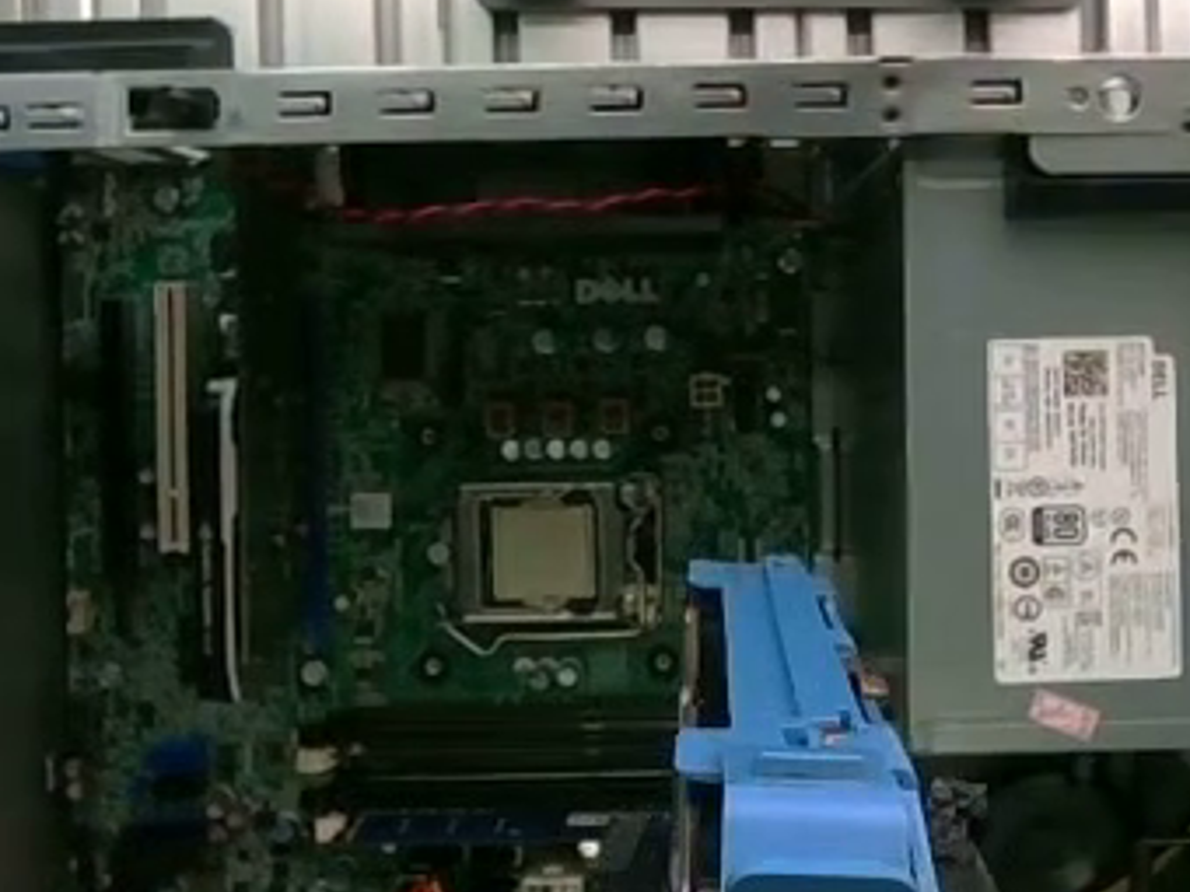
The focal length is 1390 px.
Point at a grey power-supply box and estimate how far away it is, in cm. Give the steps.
Pixel: (1076, 491)
Edges: (1062, 222), (1062, 746)
Apparent span = 746 - 222 = 524 px
True span ~ 11.8 cm
Distance from the camera = focal length * true span / apparent span = 1390 * 11.8 / 524 = 31.3 cm
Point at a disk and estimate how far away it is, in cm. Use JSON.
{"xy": [796, 788], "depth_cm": 13.7}
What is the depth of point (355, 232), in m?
0.450
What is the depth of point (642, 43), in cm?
46.2
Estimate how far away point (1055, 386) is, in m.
0.312
